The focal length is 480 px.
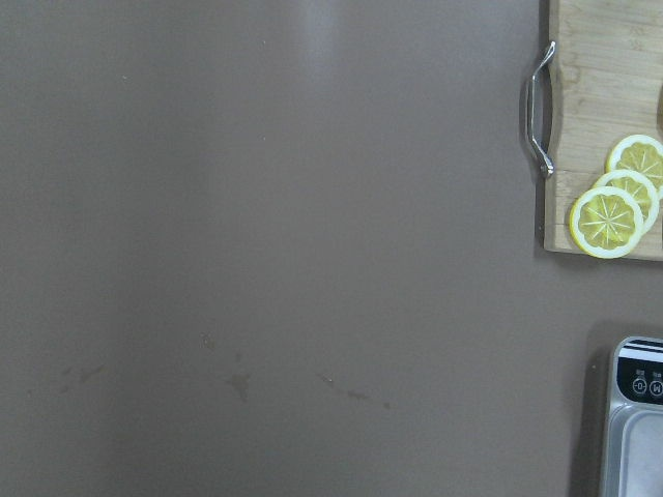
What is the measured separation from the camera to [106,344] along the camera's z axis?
0.357 meters

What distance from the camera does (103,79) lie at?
0.375 m

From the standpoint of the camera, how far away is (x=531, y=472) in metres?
0.382

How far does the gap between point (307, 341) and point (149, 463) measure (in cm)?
14.5

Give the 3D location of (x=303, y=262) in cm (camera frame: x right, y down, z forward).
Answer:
(-2.3, 0.9, 37.8)

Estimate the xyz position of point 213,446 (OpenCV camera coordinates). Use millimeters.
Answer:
(-88, 146, 359)

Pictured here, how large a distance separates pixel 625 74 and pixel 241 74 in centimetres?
31.9

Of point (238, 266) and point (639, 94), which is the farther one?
point (639, 94)

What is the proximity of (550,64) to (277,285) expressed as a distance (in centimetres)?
29.4

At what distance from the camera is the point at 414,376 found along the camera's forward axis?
37.9 centimetres

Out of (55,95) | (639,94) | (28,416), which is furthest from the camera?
(639,94)

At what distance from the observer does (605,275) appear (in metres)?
0.404

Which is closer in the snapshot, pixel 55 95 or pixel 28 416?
pixel 28 416

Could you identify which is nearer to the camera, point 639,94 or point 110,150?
point 110,150

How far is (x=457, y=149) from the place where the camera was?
40.0 centimetres

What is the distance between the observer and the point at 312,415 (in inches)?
14.50

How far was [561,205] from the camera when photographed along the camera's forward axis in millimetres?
387

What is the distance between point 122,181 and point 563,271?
360mm

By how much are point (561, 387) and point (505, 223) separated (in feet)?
0.464

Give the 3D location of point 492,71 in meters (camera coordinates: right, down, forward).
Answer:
(0.136, -0.153, 0.409)

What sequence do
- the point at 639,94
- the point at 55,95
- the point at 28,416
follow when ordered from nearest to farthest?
1. the point at 28,416
2. the point at 55,95
3. the point at 639,94

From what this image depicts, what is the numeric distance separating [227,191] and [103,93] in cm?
12.2

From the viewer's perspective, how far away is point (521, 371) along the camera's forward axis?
15.32 inches
